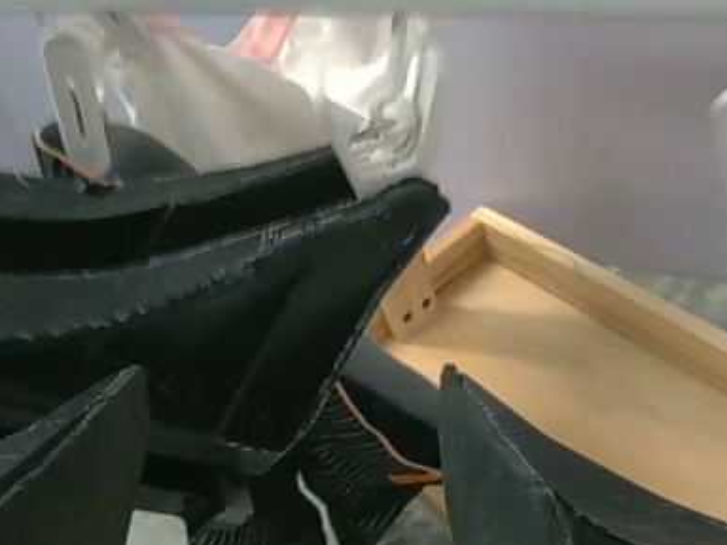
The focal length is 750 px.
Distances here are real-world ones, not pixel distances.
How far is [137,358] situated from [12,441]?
6.2 centimetres

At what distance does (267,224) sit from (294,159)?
0.058 feet

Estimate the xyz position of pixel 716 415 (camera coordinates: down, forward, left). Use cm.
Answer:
(10.4, 54.9, -25.5)

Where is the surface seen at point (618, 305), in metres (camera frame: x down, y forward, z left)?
(0.027, 0.604, -0.202)

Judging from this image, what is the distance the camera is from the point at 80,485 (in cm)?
10.4

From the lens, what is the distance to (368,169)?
0.18 metres

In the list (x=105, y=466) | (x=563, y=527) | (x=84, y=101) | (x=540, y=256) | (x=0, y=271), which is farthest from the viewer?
(x=540, y=256)

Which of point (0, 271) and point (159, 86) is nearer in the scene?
point (0, 271)

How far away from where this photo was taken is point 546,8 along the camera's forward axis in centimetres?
13.8

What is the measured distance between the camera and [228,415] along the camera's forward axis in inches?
7.13

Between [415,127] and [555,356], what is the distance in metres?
0.48

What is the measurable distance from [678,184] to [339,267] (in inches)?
19.65

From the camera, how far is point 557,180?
65.4 cm

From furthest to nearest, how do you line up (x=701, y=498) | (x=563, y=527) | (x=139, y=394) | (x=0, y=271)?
(x=701, y=498)
(x=0, y=271)
(x=139, y=394)
(x=563, y=527)

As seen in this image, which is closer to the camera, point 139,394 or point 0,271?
point 139,394

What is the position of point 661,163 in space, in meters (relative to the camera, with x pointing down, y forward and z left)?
(-0.084, 0.594, -0.231)

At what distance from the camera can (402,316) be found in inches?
25.87

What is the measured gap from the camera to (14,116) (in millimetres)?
996

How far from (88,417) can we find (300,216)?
0.09 meters

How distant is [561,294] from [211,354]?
525mm

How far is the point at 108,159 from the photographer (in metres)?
0.26

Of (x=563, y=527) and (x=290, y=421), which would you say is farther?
(x=290, y=421)

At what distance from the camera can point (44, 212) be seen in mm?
172
